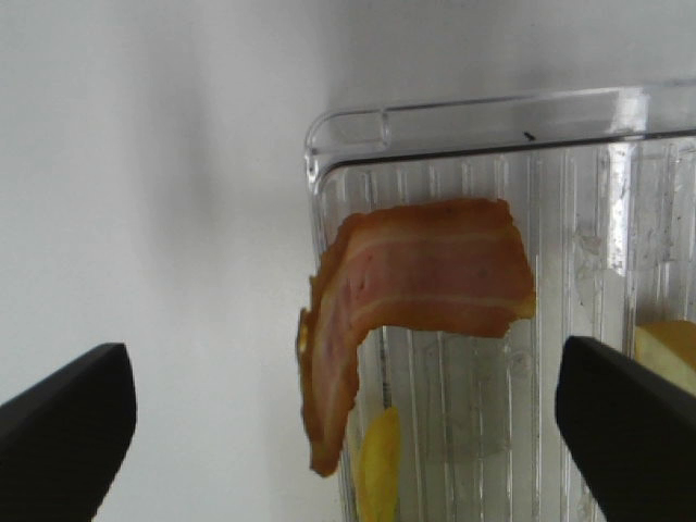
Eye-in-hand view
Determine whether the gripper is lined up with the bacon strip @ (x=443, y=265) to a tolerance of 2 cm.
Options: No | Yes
No
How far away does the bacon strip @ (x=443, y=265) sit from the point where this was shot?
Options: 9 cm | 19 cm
19 cm
